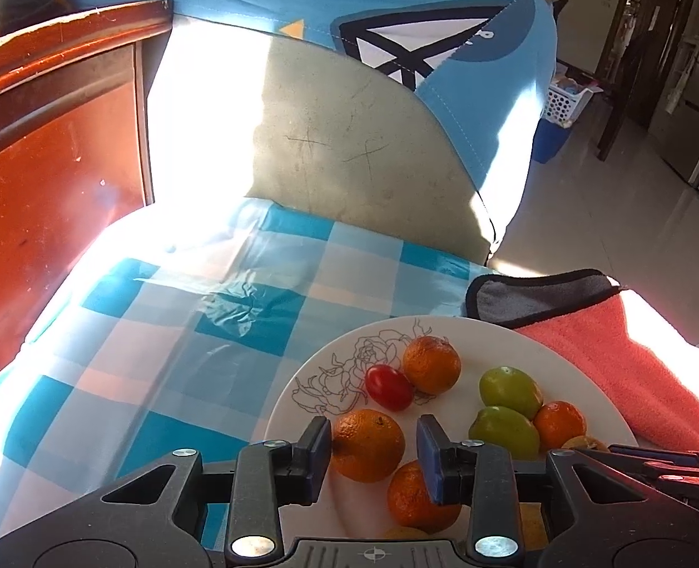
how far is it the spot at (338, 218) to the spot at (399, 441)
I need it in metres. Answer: 0.213 meters.
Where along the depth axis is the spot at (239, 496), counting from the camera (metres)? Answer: 0.074 meters.
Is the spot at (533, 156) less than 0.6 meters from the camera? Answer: No.
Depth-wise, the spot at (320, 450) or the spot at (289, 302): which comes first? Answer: The spot at (320, 450).
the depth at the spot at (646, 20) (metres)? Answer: 2.908 meters.
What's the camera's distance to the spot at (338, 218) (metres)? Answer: 0.340 meters.
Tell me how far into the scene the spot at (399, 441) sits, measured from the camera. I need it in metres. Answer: 0.167 meters.
